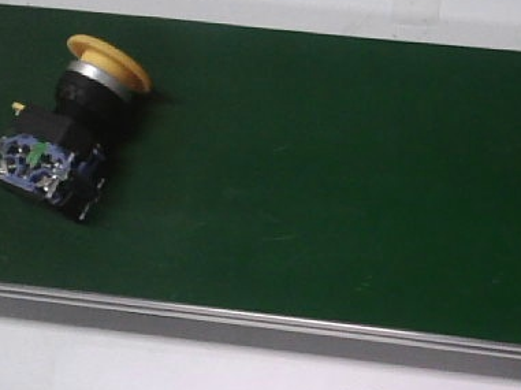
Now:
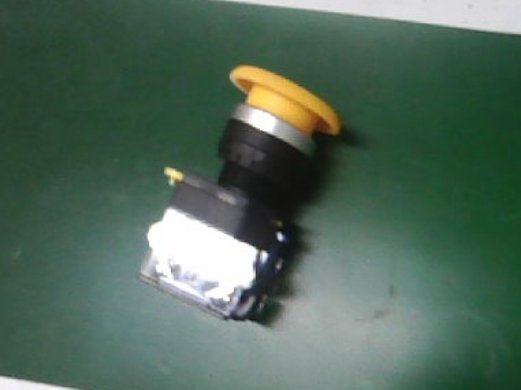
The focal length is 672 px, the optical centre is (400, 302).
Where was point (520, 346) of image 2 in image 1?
[458, 254]
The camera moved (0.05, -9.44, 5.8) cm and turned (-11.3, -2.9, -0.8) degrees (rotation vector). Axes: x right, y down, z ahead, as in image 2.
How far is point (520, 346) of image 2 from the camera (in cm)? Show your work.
Same point in image 1: (458, 254)
Lens distortion: small
Corrected for the turn = (458, 254) rotated by (11.3, 2.9, 0.8) degrees = (497, 117)
Parallax in y = 117 - 346 = -229 px
Pixels from centre = 117 - 302 = -185 px
Depth = (focal length · move down - pixels from centre · move ahead) / parallax = (672 · (-9.44) - (-185) · 5.8) / (-229) = (-6343.68 - (-1073)) / (-229) = -5270.68 / (-229) = 23.0 cm
